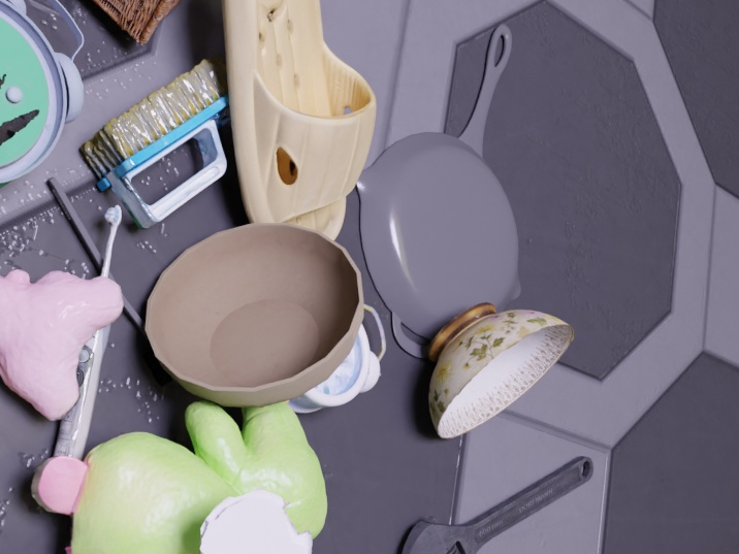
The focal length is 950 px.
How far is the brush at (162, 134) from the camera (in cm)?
68.2
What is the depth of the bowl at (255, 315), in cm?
66.6
